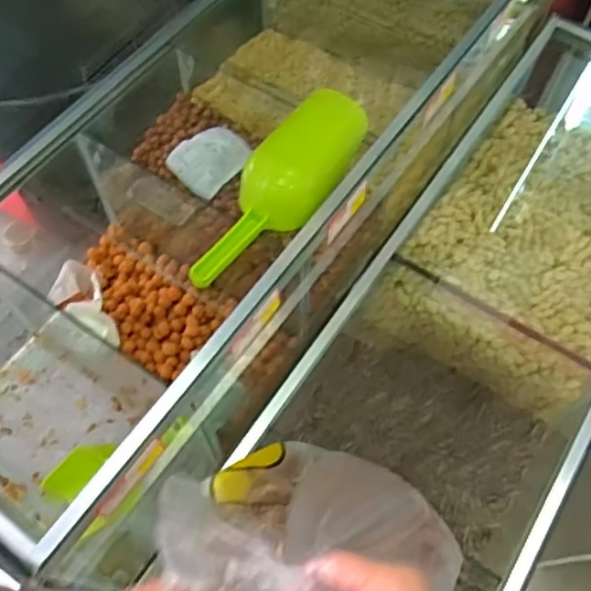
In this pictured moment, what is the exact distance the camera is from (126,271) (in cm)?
76.6

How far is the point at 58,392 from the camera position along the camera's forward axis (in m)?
0.745

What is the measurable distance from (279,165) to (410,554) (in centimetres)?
35.3

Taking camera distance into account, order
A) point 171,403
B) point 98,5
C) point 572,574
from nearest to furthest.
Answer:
1. point 171,403
2. point 572,574
3. point 98,5

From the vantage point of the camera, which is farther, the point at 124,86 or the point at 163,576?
the point at 124,86

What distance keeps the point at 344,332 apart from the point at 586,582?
800 millimetres

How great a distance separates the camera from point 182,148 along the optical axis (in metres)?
0.735

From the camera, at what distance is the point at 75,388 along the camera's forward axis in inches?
29.40

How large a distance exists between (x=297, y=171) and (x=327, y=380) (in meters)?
0.351

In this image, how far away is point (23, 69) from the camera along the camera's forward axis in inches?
62.15

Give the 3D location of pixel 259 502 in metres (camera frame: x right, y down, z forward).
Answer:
(-0.029, 0.164, 0.494)

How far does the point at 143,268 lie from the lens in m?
0.763

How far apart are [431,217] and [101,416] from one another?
50.8 centimetres

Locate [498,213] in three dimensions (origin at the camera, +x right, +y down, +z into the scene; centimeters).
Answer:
(28.6, -11.6, 88.6)

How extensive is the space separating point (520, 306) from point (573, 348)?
0.081 meters

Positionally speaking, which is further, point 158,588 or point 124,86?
point 124,86

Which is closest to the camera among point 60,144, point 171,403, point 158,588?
point 158,588

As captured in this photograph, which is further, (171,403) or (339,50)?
(339,50)

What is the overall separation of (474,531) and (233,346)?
0.429 meters

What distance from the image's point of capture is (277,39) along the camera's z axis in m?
0.808

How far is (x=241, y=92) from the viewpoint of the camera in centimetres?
77.0

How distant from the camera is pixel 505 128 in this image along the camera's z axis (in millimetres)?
990

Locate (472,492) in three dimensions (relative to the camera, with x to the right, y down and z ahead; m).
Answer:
(0.220, 0.246, 0.777)
